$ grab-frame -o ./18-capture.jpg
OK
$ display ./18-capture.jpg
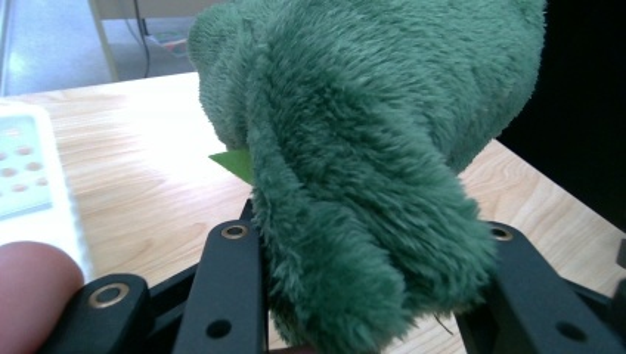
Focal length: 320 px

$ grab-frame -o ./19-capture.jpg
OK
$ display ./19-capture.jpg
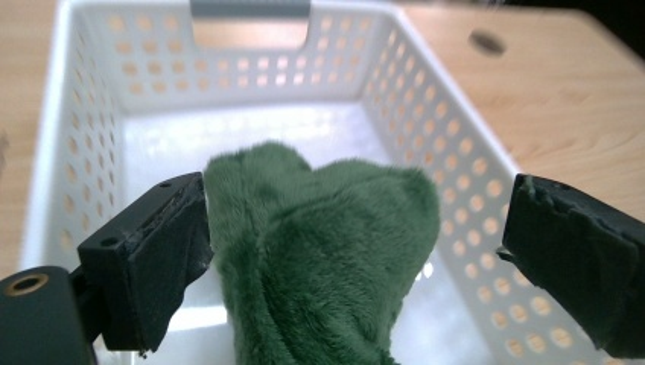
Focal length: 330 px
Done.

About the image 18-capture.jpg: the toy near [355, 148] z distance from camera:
0.07 m
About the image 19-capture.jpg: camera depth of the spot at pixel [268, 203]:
0.15 m
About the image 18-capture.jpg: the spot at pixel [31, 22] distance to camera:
1.77 m
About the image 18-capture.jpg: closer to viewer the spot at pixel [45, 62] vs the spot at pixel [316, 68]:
The spot at pixel [316, 68]
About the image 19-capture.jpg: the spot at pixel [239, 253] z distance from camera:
0.14 m
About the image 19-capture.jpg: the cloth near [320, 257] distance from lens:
0.13 m
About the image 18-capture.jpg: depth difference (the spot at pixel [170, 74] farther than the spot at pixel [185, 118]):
1.20 m
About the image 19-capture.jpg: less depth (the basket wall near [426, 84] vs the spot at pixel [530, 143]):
The basket wall near [426, 84]
